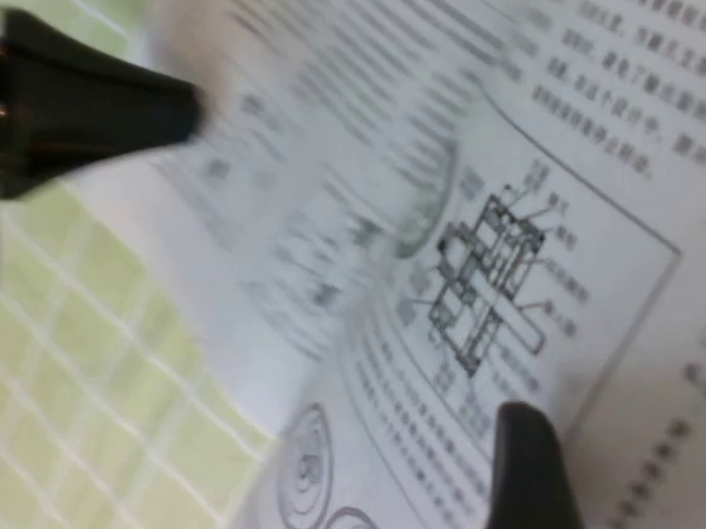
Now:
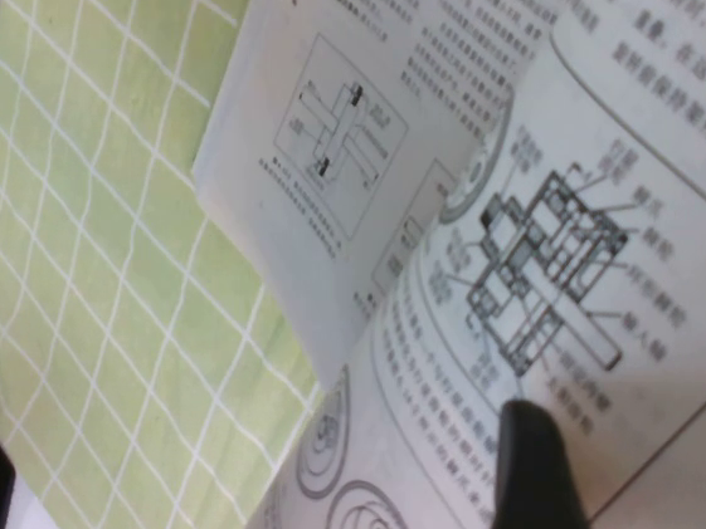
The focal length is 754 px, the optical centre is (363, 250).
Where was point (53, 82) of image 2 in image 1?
out of view
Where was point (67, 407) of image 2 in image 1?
out of view
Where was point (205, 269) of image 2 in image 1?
[87, 271]
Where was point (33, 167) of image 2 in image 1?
out of view
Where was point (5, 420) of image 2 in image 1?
out of view
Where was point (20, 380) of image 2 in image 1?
out of view
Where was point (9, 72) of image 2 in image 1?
out of view
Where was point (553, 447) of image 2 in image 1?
on the gripper
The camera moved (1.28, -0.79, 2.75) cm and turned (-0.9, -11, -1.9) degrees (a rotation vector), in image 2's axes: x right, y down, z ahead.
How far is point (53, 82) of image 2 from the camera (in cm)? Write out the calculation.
Match in image 1: out of view, so can't triangulate
Estimated depth ≈ 39.6 cm
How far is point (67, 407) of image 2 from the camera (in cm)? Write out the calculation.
Match in image 1: out of view, so can't triangulate
Estimated depth ≈ 45.2 cm
